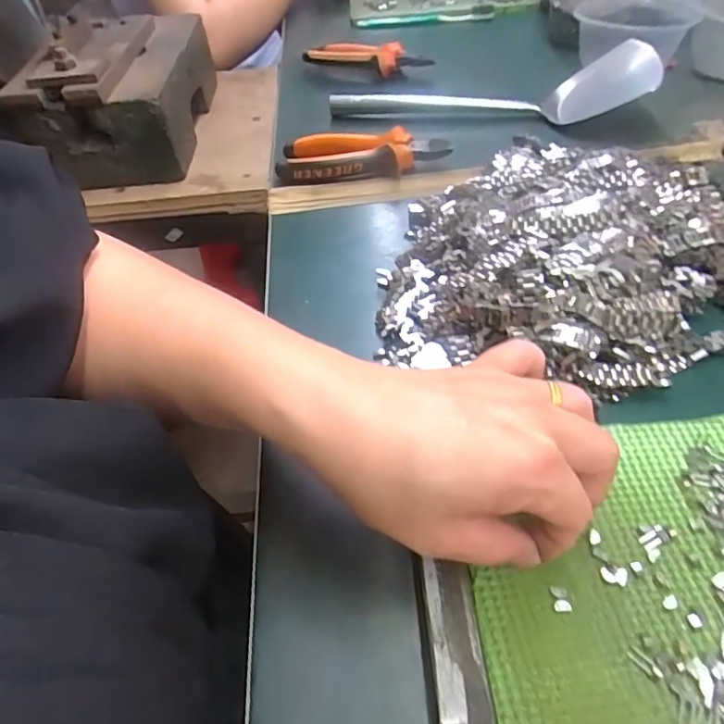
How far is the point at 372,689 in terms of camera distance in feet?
0.695

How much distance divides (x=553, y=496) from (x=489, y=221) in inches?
9.39

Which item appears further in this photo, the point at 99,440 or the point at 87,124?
the point at 87,124

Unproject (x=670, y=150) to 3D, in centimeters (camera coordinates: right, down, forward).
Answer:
(26.9, -18.4, 45.5)

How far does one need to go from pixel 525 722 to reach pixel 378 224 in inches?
13.18

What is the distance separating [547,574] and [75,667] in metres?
0.181

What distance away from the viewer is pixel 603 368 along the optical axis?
29.1 cm

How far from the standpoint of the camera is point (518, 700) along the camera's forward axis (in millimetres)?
197

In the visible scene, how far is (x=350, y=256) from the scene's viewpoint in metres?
0.397

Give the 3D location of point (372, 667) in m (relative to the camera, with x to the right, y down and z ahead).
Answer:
(0.004, 0.127, 0.218)

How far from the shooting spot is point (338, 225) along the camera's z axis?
16.74 inches

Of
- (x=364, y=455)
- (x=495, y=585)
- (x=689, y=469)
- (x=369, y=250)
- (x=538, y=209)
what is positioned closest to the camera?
(x=364, y=455)

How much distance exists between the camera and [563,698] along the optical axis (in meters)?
0.197

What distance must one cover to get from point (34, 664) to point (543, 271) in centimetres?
28.0

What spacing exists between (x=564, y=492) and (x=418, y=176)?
34.5 cm

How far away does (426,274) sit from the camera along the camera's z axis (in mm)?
361

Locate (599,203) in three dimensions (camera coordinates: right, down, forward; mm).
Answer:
(156, -105, 344)

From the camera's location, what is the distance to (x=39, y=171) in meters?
0.254

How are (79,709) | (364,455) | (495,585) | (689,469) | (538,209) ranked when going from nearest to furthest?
(79,709) < (364,455) < (495,585) < (689,469) < (538,209)

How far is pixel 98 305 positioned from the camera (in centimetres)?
23.7

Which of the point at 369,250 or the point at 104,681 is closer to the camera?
the point at 104,681

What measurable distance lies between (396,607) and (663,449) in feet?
0.504

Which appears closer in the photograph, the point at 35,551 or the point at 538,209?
the point at 35,551
